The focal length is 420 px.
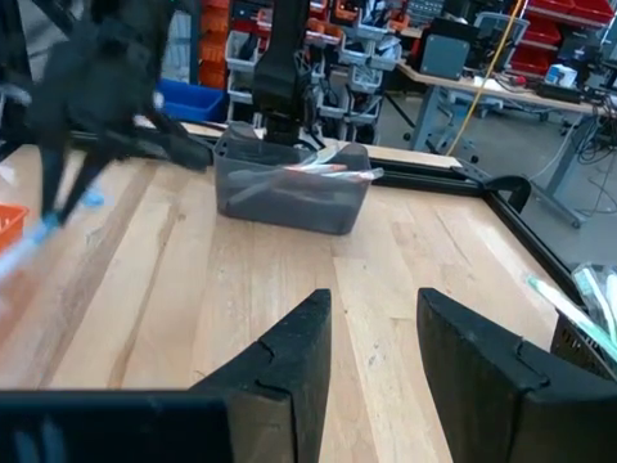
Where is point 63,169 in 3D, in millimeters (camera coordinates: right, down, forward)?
(-183, -47, 319)

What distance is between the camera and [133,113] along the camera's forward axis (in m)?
0.311

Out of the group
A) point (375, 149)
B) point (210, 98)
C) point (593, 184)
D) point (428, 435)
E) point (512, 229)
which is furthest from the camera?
point (593, 184)

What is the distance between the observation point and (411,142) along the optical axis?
9.108 ft

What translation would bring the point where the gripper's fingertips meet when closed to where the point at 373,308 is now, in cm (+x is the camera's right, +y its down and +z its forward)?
(5.2, 6.1, 32.2)

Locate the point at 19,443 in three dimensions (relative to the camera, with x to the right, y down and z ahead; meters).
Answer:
(-0.025, 0.018, 0.037)

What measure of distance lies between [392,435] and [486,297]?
0.234 m

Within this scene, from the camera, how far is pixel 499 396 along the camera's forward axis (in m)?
0.061

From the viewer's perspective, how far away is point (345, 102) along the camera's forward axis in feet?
7.353

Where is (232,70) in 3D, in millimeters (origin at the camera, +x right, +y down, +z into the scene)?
(-384, -817, 2118)

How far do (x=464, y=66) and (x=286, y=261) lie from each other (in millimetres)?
2321

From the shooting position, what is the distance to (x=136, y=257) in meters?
0.438

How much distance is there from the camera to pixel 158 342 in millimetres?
351

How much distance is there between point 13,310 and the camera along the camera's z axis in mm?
355

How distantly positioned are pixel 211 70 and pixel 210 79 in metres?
0.055

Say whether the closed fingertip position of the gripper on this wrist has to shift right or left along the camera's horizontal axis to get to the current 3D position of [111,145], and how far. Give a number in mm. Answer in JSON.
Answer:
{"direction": "left", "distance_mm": 163}

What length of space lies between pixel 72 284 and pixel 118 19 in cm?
23.3

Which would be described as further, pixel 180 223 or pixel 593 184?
pixel 593 184

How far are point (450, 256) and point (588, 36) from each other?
522.6cm

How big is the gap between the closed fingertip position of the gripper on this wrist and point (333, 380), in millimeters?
260

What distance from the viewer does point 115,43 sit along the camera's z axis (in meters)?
0.302

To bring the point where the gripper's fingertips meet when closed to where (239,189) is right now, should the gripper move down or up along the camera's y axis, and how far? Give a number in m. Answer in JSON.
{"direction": "up", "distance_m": 0.070}

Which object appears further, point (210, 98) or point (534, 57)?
point (534, 57)

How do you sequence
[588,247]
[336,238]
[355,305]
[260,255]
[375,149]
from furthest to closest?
[588,247] → [375,149] → [336,238] → [260,255] → [355,305]

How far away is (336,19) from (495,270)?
188.8cm

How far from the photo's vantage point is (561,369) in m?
0.060
